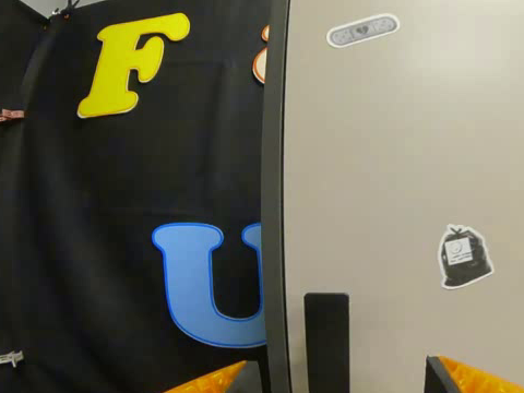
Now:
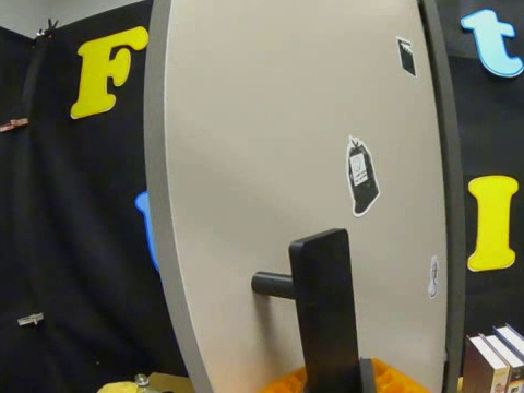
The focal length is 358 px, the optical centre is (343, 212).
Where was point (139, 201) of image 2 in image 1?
[158, 234]
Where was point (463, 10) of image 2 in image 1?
out of view
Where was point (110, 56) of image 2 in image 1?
[138, 44]
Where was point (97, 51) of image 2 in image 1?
[122, 38]
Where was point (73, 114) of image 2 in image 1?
[81, 111]
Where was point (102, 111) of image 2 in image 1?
[118, 112]
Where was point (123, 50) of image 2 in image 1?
[155, 39]
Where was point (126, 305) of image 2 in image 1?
[129, 357]
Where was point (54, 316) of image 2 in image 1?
[36, 356]
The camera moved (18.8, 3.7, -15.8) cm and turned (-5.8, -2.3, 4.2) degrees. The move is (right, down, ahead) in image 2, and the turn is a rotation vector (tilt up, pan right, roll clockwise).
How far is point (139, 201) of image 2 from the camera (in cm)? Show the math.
Same point in image 1: (158, 234)
Lens distortion: too large to triangulate
Depth ~ 84.8 cm
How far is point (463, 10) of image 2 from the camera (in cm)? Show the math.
Same point in image 1: out of view, so can't triangulate
Depth ~ 88.0 cm
